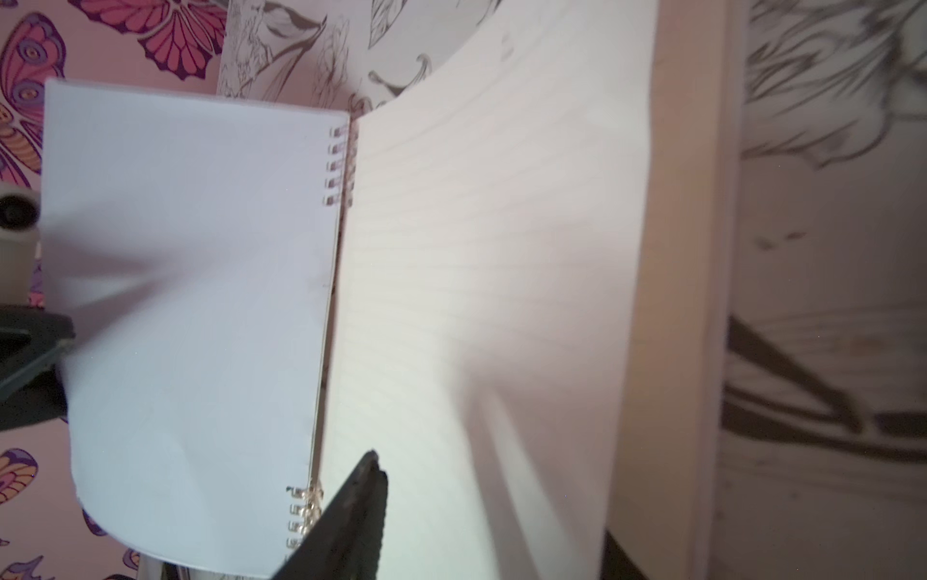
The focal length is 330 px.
**Question:** Along the gripper's pointing direction, how far is the fingertip plane from the small cream notebook in cm? Round it. Number only.
**Answer:** 5

**Question:** I need to line up with the small cream notebook. How far sideways in cm? Round it. Number only. Positive means right.
**Answer:** -1

**Question:** How far up or down in the gripper frame must the TCP shift to be aligned with the small cream notebook in cm? Round it. Number only. Count up as positive.
**Answer:** +3

